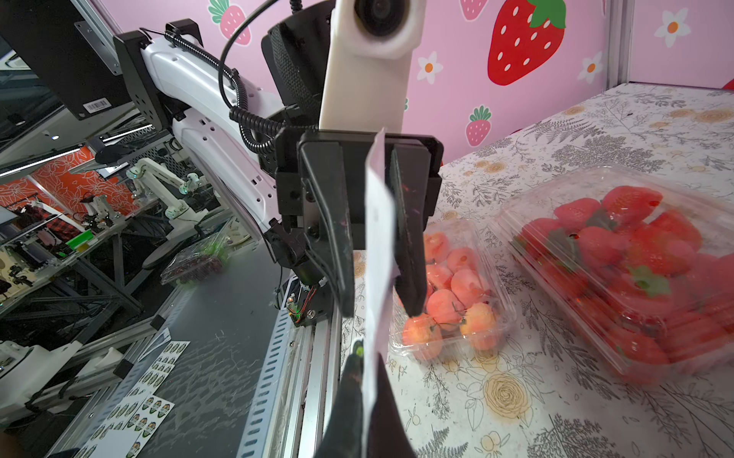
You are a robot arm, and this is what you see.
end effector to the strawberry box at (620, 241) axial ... 152 millimetres
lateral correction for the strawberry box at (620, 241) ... right
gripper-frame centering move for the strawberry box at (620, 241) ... right by 245 millimetres, down by 35 millimetres
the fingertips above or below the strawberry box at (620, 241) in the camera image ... below
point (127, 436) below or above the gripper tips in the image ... below
